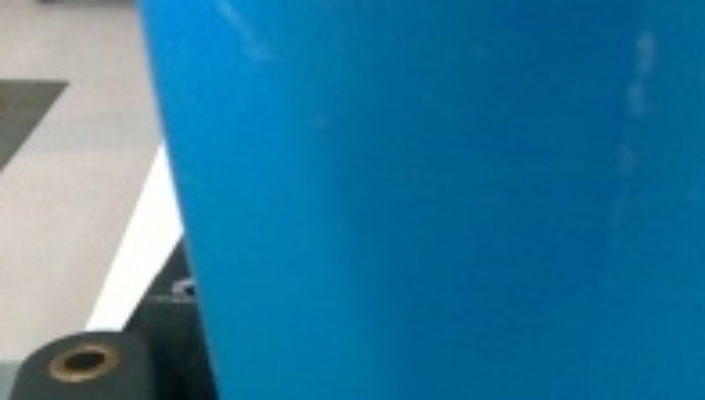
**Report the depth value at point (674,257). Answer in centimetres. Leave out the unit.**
4

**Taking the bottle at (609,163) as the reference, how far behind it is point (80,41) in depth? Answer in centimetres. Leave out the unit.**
177

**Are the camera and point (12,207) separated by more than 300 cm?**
no

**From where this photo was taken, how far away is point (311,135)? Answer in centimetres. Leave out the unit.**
4

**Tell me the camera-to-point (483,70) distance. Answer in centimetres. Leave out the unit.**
4

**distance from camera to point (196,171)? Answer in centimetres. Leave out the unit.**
5

